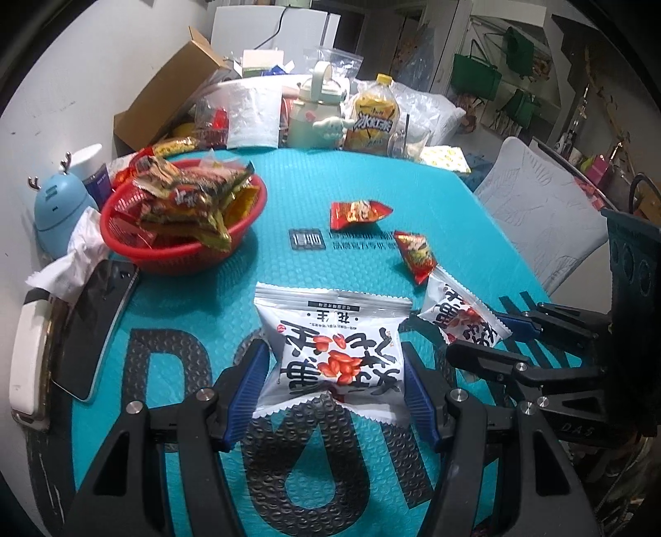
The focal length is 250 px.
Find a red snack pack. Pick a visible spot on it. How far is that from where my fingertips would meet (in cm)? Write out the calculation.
Where the fingertips would meet: pixel (328, 345), depth ≈ 13.1 cm
Red snack pack: pixel (345, 213), depth ≈ 30.6 cm
Ahead = object depth - fingertip depth = 30.6 - 13.1 = 17.5 cm
Right of the fingertips ≈ 2.1 cm
Down from the fingertips ≈ -11.6 cm
Total distance = √(ahead² + right² + down²) = √(17.5² + 2.1² + (-11.6)²) = 21.1 cm
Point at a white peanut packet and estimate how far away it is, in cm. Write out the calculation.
Position in the image: (334, 342)
Edges: (272, 350), (402, 357)
Apparent size = √((402 - 272)² + (357 - 350)²) = 130 px
Real size ≈ 5.7 cm
Depth = focal length × real size / apparent size = 250 × 5.7 / 130 = 11.0 cm
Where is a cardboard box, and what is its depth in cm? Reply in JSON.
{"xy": [164, 99], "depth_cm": 29.4}
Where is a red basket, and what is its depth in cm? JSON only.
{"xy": [157, 254], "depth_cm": 15.5}
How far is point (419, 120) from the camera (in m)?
0.63
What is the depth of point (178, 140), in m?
0.35
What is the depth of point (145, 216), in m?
0.15
